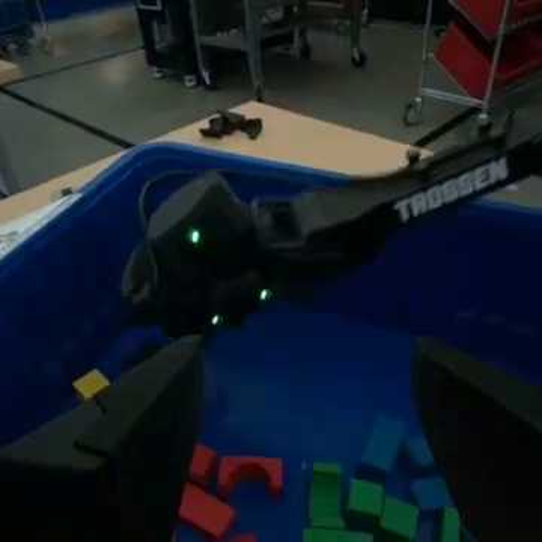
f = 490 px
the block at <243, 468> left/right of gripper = left
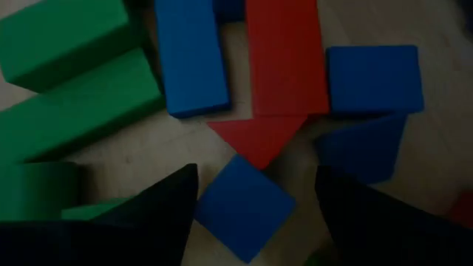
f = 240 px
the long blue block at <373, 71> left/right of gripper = right
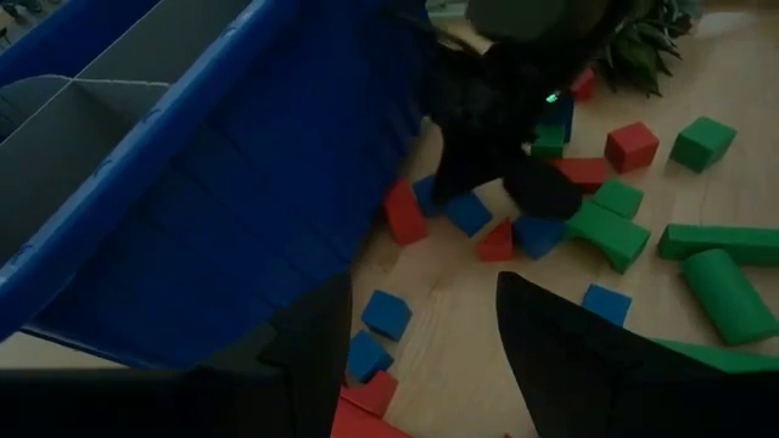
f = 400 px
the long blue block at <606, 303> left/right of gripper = right
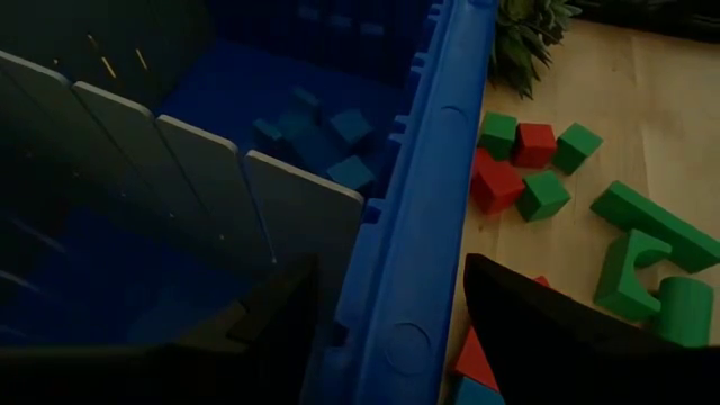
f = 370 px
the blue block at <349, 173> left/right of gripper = left
